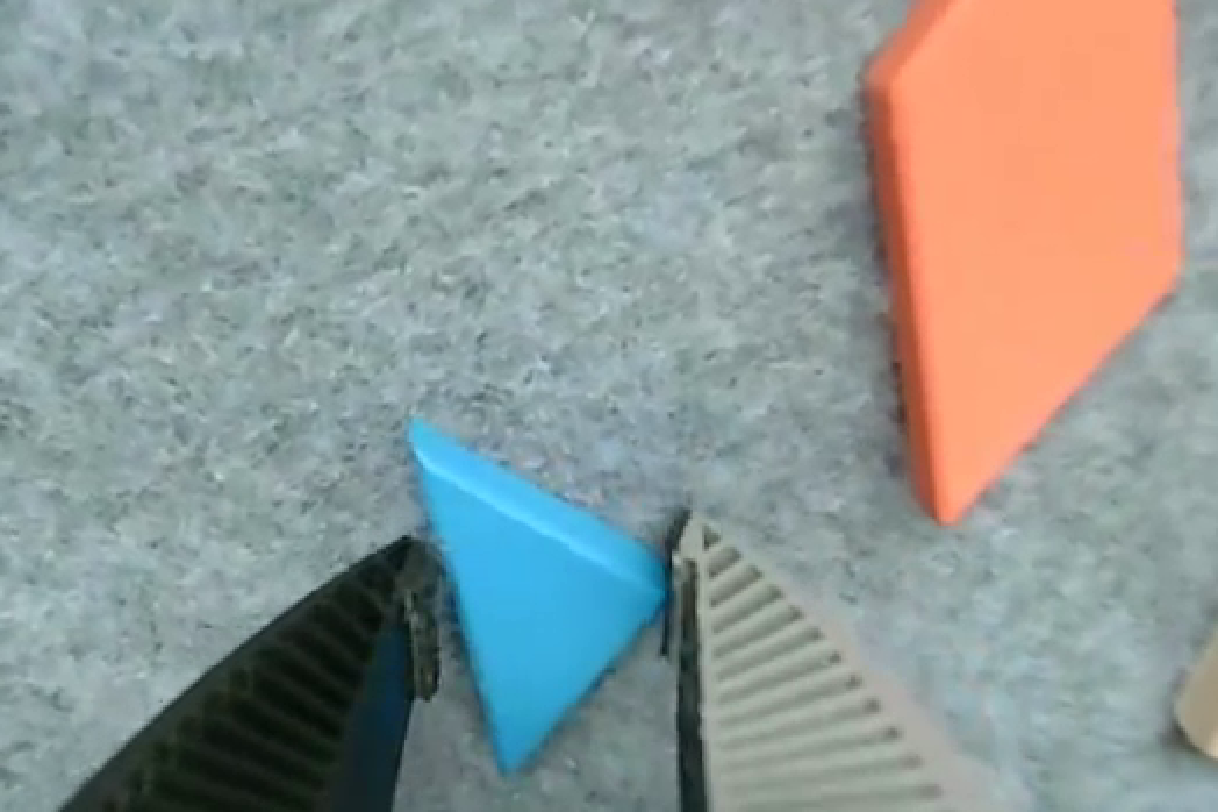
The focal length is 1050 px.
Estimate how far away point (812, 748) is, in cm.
8.8
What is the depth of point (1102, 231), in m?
0.100
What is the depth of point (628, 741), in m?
0.138
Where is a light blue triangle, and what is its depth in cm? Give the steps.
Pixel: (556, 589)
Opposite edges: (456, 598), (642, 546)
Size in the image = sqrt((642 - 456)^2 + (598 - 546)^2) = 193 px
Real size: about 2.2 cm
Distance from the camera = focal length * real size / size in the image = 1050 * 2.2 / 193 = 12.0 cm
